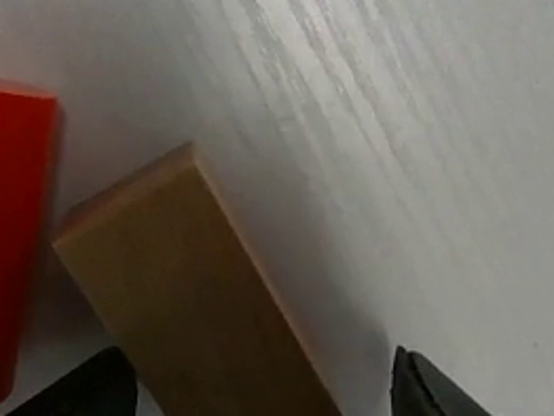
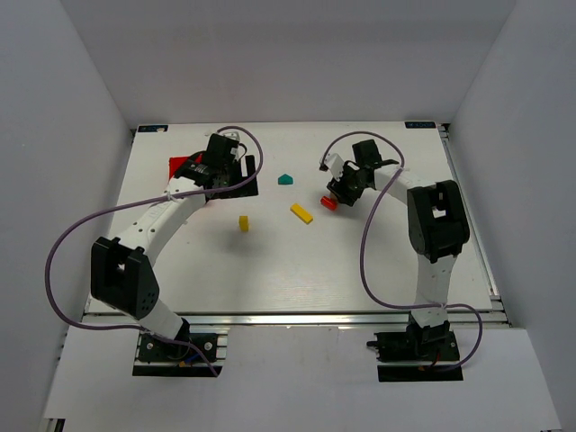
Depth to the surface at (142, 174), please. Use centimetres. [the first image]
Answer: 13.4 cm
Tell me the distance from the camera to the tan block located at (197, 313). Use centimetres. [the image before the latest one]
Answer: 12.6 cm
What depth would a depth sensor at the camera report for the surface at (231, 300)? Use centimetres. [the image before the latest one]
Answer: 12.6 cm
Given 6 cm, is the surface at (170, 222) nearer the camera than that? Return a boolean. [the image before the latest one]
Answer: False
